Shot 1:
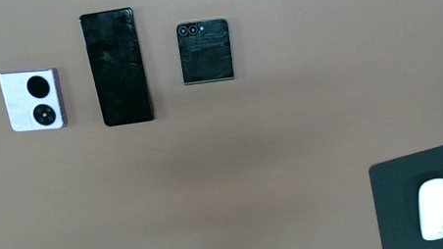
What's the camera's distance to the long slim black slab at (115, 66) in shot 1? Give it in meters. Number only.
0.526
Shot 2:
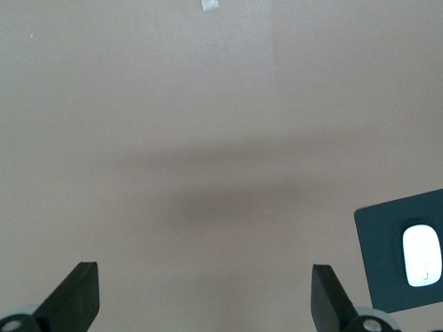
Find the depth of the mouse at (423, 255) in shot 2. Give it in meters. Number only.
0.600
